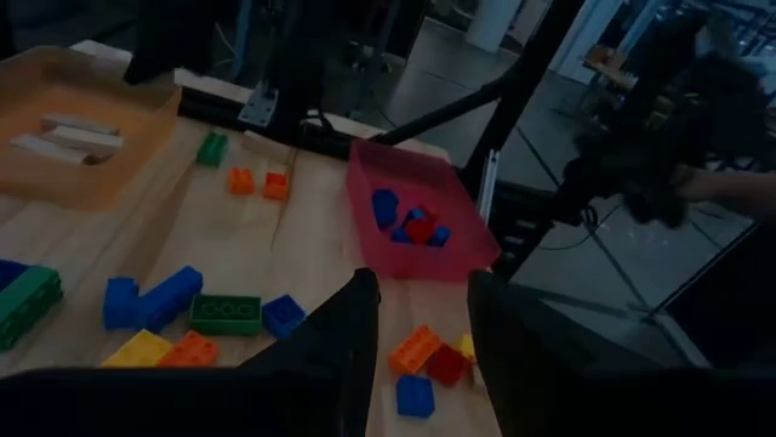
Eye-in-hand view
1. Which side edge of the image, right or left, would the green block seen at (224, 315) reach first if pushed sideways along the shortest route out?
left
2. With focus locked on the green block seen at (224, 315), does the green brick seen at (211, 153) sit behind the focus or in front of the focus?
behind the focus
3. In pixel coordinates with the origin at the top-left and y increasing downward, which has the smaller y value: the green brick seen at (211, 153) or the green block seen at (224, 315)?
the green brick
